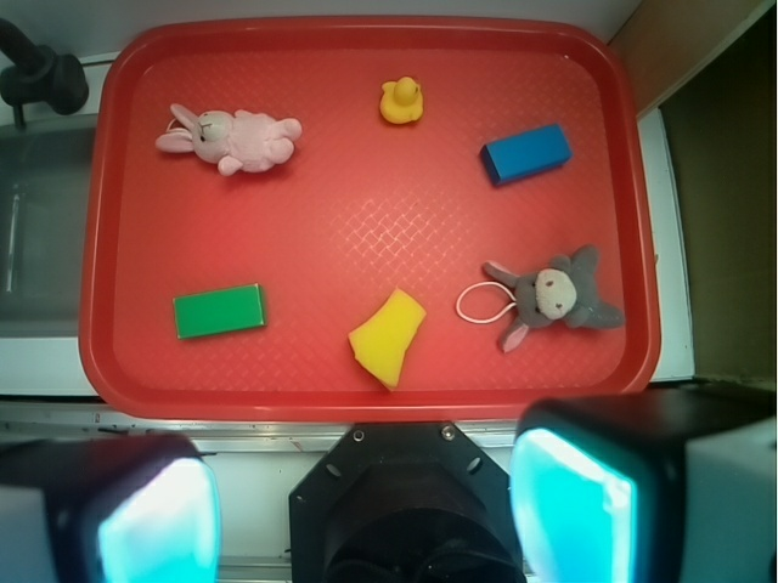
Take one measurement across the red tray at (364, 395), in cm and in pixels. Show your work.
Actual size ≈ 41.3 cm
Edge pixels: (88, 219), (648, 219)
Size in pixels = 648 - 88 = 560 px
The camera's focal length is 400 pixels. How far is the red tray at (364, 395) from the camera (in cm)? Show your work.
Distance from the camera = focal length × actual size / size in pixels = 400 × 41.3 / 560 = 29.5 cm
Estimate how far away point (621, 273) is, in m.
0.297
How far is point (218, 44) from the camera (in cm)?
29.9
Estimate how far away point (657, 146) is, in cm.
30.8
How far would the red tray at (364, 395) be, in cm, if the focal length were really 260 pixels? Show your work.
Distance from the camera = focal length × actual size / size in pixels = 260 × 41.3 / 560 = 19.2 cm
